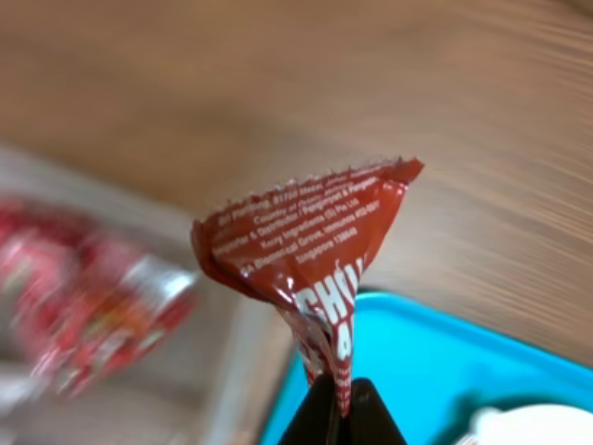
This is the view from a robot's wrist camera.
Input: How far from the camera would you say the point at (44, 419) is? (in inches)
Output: 12.4in
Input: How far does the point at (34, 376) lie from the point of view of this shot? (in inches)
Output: 12.4in
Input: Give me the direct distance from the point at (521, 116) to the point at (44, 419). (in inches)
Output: 15.4in
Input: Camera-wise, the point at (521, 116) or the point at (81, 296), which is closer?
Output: the point at (81, 296)
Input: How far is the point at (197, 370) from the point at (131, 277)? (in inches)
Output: 3.0in
